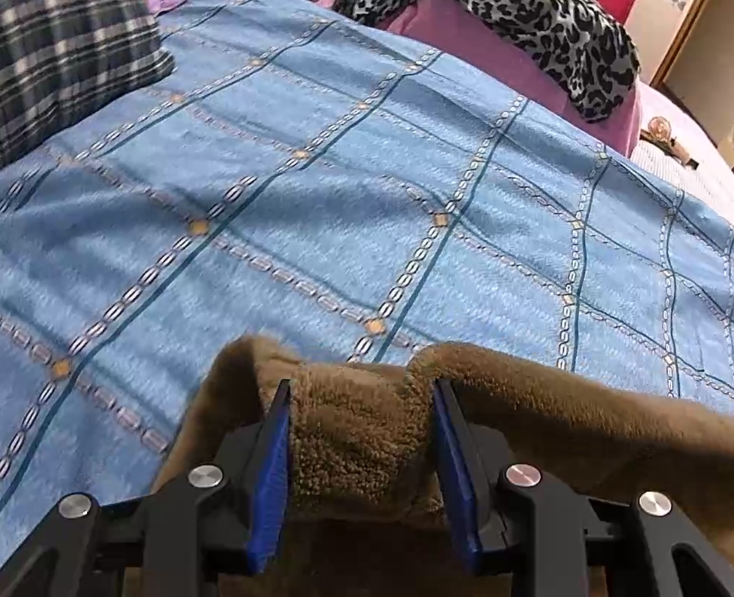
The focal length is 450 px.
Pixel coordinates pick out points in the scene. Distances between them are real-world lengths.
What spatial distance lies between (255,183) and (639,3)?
3737mm

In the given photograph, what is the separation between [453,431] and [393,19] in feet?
2.941

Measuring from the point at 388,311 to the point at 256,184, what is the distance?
0.118m

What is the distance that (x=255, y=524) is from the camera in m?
0.068

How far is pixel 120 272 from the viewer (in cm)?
23.3

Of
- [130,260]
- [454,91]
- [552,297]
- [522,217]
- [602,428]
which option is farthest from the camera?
[454,91]

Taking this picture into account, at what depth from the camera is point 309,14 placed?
48.1cm

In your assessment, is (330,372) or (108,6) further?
(108,6)

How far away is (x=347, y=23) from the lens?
0.514 m

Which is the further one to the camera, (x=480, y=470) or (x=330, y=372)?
(x=330, y=372)

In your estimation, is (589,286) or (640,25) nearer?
(589,286)

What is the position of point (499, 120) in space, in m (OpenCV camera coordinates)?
(0.148, -0.197, 0.454)

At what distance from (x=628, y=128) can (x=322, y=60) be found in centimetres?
71.0

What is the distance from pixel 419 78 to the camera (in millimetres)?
474

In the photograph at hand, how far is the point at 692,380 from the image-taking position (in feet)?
1.113

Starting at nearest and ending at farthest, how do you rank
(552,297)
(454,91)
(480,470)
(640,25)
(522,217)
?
(480,470)
(552,297)
(522,217)
(454,91)
(640,25)

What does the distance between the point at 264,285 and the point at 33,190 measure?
17.3 cm

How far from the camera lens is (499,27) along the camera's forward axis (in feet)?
2.418

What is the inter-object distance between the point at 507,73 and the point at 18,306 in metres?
0.867

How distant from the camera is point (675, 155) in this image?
1255 millimetres

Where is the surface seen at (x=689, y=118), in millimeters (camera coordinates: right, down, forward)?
(1856, -1000, 1917)

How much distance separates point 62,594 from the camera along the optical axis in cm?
4.3

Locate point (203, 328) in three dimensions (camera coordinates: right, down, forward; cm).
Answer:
(-9.0, 1.7, 23.4)
